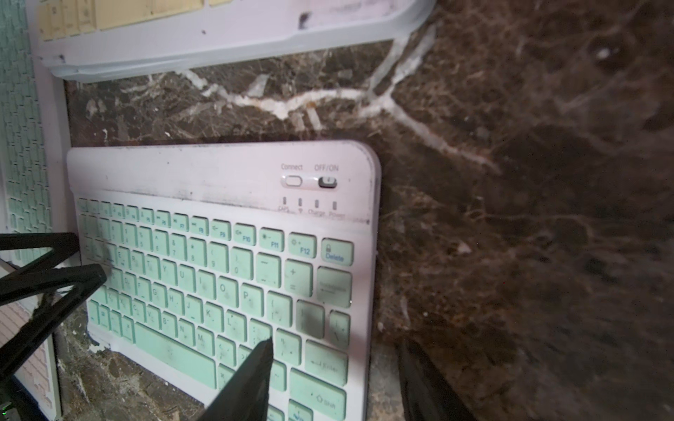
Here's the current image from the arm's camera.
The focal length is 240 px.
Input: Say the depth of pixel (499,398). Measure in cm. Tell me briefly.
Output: Along the camera's viewing axis, pixel (499,398) is 8.4 cm out.
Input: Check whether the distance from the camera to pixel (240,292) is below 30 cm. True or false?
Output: true
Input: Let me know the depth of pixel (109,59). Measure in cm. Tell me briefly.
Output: The z-distance from the camera to pixel (109,59) is 12.9 cm.
